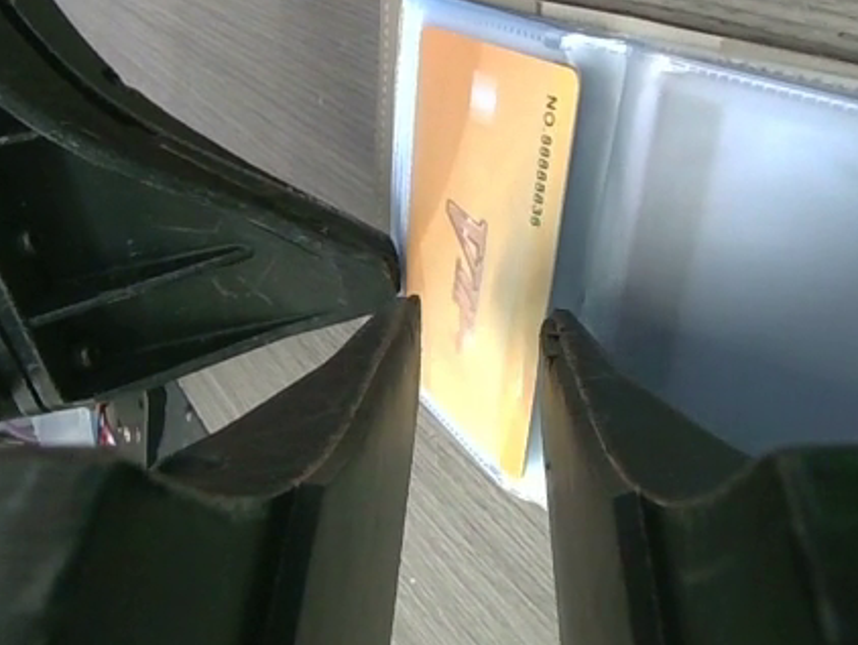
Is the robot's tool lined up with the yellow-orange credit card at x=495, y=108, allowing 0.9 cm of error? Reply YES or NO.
NO

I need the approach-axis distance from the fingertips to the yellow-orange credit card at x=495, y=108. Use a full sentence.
The along-axis distance from the fingertips to the yellow-orange credit card at x=495, y=108 works out to 3.4 cm.

